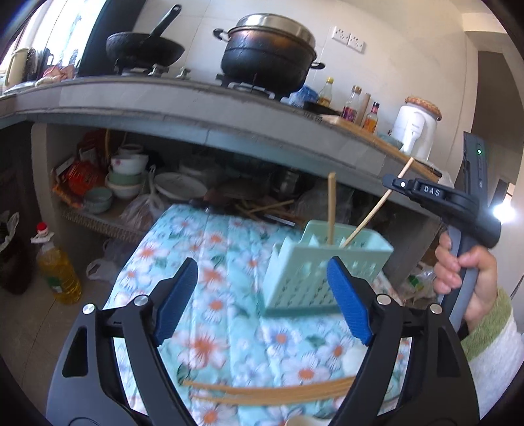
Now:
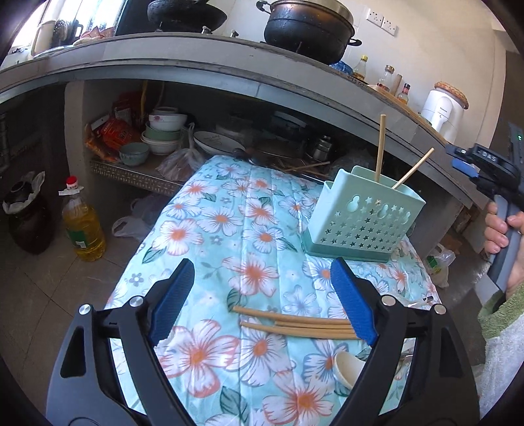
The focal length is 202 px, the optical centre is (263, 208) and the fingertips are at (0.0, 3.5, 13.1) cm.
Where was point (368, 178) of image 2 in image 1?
[321, 239]
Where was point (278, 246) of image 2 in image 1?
[230, 313]
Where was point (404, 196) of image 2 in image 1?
[365, 252]
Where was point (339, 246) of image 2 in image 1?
[296, 307]
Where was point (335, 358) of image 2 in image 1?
[287, 422]
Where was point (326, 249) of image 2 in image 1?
[282, 311]
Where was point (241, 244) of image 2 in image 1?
[191, 315]
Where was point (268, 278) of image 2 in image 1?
[218, 349]
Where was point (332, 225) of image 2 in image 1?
[285, 290]
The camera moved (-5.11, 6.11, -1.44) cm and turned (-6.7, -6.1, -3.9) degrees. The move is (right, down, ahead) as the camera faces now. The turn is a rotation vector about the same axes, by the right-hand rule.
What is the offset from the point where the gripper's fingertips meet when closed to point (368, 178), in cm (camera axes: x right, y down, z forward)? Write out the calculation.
Match in image 1: (321, 239)
Lens distortion: too large to triangulate
Depth by eye: about 30.8 cm
Right of the camera: about 17.9 cm
Down from the camera: about -5.2 cm
From the fingertips = (right, down, depth) - fingertips = (17.9, -5.2, 30.8) - (0.0, 3.5, 13.1) = (17.9, -8.7, 17.7) cm
Between the fingers? no
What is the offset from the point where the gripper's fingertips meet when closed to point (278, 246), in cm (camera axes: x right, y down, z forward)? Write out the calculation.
Match in image 1: (230, 313)
Lens distortion: too large to triangulate
Depth by eye: about 29.3 cm
Right of the camera: about 2.3 cm
Down from the camera: about 5.6 cm
From the fingertips = (right, down, depth) - fingertips = (2.3, 5.6, 29.3) - (0.0, 3.5, 13.1) = (2.3, 2.1, 16.2) cm
Between the fingers? no
